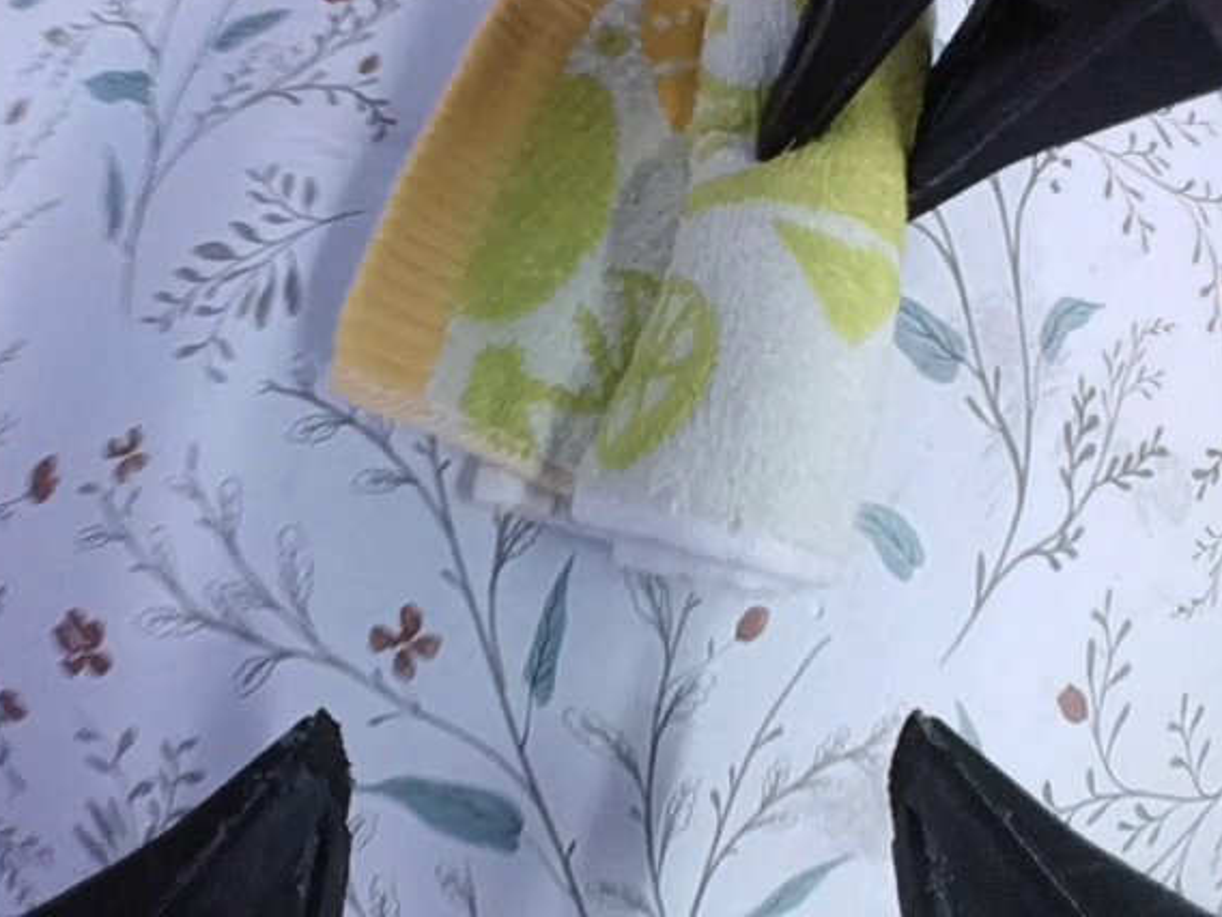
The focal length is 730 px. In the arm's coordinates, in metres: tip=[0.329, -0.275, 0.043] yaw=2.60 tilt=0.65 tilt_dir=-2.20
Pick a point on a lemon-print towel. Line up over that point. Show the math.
Lemon-print towel: at (627, 308)
Going straight down, the gripper lands at: (607, 698)
Gap right in the image ≈ 0.004 m
Gap up in the image ≈ 0.073 m
Image right, in the arm's axes = (cos(yaw), sin(yaw)) = (cos(2.60), sin(2.60)) = (-0.857, 0.516)
Image up, in the arm's axes = (-sin(yaw), cos(yaw)) = (-0.516, -0.857)
Move = gap right · image right + gap up · image up = 0.004 · (-0.857, 0.516) + 0.073 · (-0.516, -0.857) = (-0.041, -0.060) m
New position = tip + move = (0.329, -0.275) + (-0.041, -0.060) = (0.288, -0.335) m
Distance to move = √((-0.041)² + (-0.060)²) = 0.073 m
Lined up before moving (within 0.02 m)? 0.073 ≥ 0.02, so no
